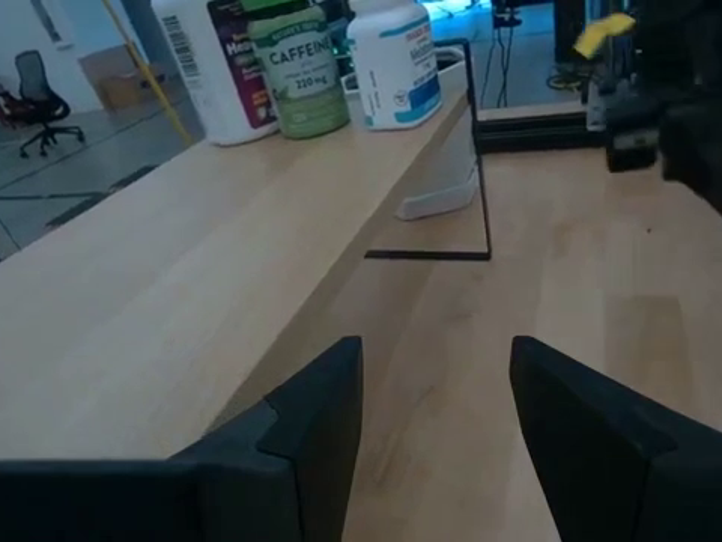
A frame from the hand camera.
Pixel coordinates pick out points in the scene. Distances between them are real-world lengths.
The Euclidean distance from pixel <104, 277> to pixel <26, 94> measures 503.5 cm.
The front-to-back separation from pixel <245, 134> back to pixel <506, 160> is 23.8 cm.
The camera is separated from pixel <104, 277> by 21.3 cm.
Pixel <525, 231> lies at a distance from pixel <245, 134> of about 25.7 cm.
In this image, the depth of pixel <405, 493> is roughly 25.4 cm.
